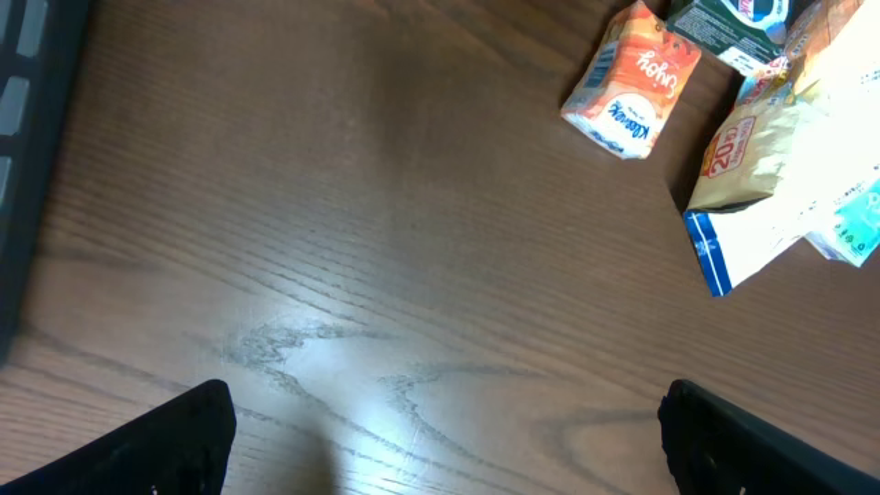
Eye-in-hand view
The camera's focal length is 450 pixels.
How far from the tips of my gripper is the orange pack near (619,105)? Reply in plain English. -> roughly 21.3 centimetres
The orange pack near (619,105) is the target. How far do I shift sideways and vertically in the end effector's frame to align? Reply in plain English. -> Move the gripper 9.8 centimetres right and 3.5 centimetres up.
